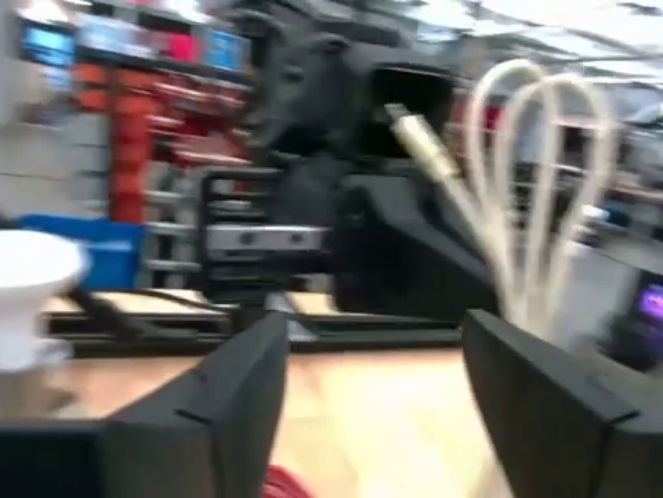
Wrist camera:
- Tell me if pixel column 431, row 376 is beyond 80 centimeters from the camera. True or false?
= false
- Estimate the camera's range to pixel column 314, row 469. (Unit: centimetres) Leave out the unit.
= 40.2
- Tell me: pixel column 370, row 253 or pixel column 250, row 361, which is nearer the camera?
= pixel column 250, row 361
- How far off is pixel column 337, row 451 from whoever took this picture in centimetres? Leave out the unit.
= 42.8
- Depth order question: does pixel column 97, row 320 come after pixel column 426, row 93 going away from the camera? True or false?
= true
